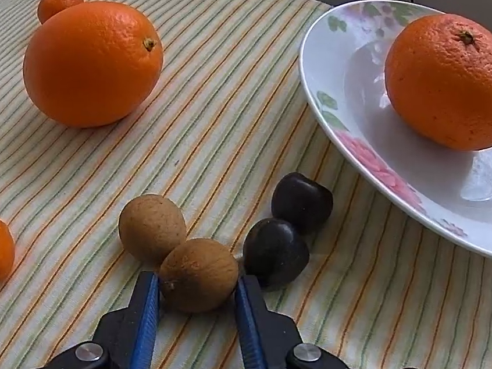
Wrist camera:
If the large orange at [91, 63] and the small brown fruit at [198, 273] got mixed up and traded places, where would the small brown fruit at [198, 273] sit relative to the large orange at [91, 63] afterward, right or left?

left

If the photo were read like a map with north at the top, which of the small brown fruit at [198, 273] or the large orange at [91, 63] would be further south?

the small brown fruit

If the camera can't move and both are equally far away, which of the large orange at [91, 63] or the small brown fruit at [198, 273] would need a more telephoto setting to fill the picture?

the small brown fruit

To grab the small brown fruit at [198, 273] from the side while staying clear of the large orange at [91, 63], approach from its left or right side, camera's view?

right

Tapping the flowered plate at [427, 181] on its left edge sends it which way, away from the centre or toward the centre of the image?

away from the centre

